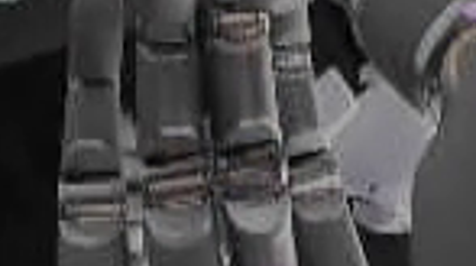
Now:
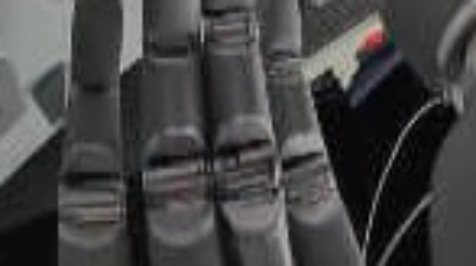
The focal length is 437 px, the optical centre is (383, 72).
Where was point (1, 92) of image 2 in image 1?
out of view
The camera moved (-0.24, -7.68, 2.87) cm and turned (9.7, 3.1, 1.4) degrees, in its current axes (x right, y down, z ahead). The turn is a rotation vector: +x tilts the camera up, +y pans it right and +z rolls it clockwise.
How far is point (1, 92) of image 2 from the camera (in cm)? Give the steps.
Same point in image 1: out of view, so can't triangulate
Depth by eye: about 11.2 cm
